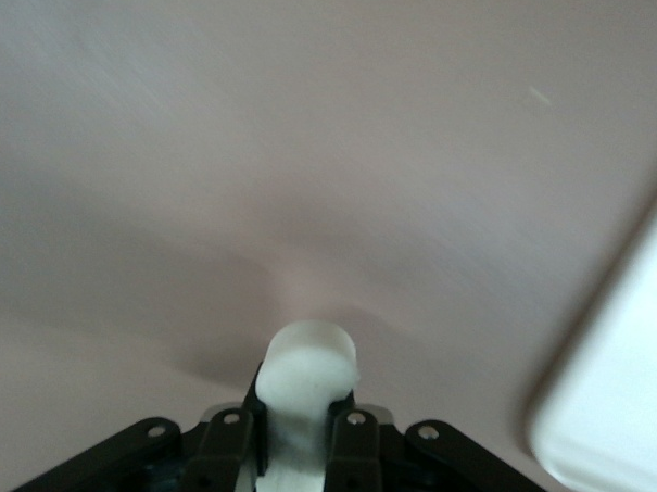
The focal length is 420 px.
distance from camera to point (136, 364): 0.194m
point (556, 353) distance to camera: 0.225m
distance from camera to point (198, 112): 0.174m
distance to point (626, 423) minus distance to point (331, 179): 0.050m
